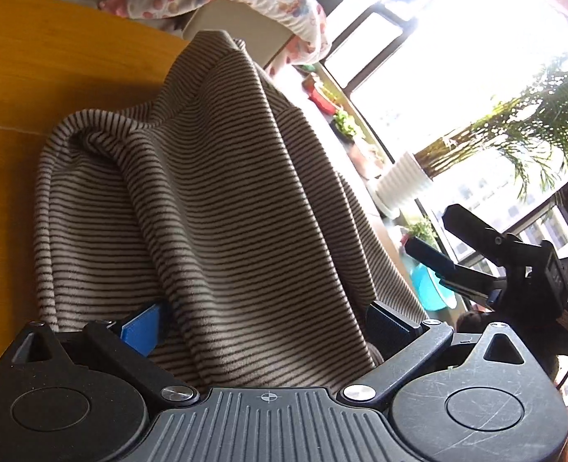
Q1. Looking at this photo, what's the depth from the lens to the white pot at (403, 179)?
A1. approx. 188.7 cm

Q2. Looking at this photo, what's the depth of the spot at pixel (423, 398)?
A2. approx. 5.8 cm

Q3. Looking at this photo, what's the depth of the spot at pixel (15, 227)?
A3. approx. 11.6 cm

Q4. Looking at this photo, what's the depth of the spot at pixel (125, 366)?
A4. approx. 6.9 cm

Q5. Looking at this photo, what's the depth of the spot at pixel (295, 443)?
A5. approx. 4.7 cm

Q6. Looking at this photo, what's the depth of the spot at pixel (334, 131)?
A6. approx. 244.0 cm

